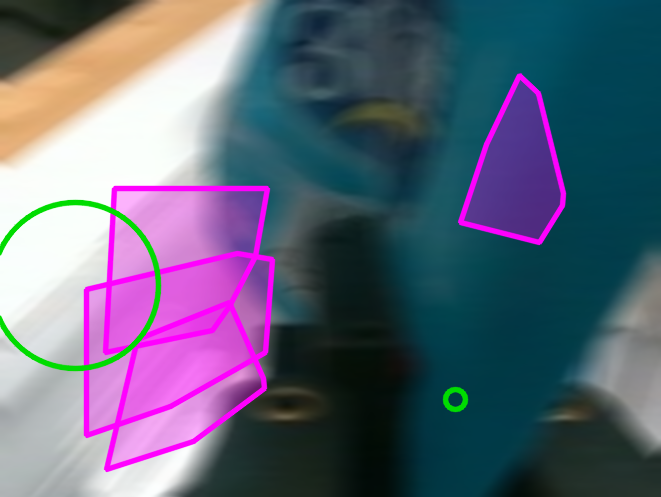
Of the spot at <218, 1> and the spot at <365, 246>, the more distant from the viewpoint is the spot at <218, 1>.
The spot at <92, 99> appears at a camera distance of 17.9 inches.
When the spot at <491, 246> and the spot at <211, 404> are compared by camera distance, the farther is the spot at <211, 404>.
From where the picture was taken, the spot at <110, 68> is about 19.1 inches away.
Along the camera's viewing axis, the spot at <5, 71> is 61.1 inches out.
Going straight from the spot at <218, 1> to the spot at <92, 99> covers 6.2 inches.
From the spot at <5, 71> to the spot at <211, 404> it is 58.2 inches.
